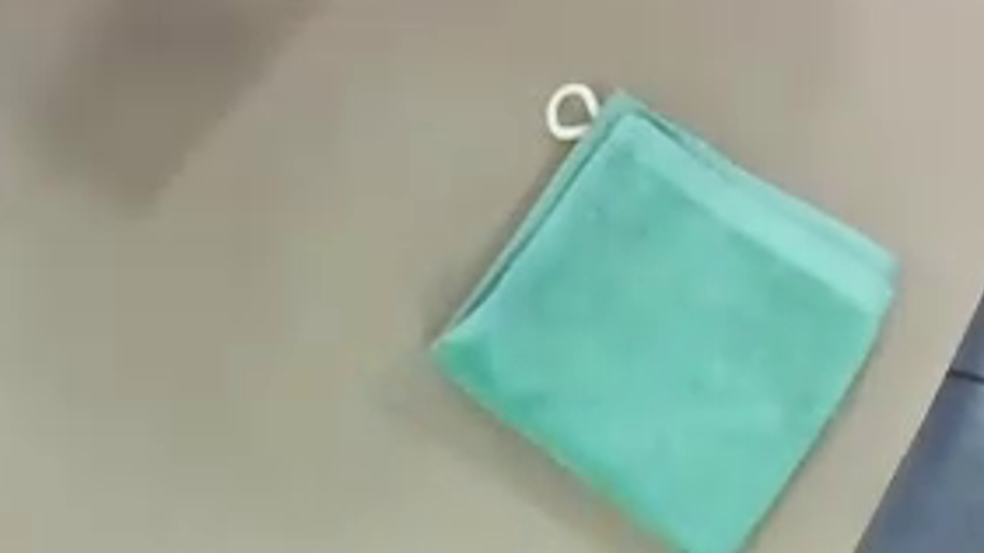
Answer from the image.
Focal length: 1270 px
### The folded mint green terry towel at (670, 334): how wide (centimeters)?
17.4

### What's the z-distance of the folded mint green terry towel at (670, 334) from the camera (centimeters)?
58.6

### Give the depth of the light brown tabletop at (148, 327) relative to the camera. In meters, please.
0.630

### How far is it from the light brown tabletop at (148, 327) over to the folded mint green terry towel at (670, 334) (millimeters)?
257

